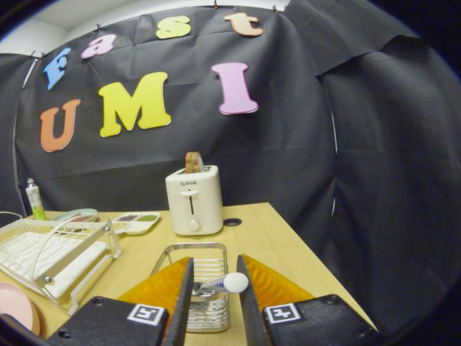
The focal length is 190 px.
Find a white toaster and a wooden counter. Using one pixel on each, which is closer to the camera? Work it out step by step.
White toaster: pixel (194, 199), depth ≈ 41.2 cm
Wooden counter: pixel (279, 244), depth ≈ 33.7 cm
Comparison: 33.7 < 41.2
Closer: wooden counter
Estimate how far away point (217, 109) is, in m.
0.711
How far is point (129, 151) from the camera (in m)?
0.727
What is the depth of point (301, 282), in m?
0.208
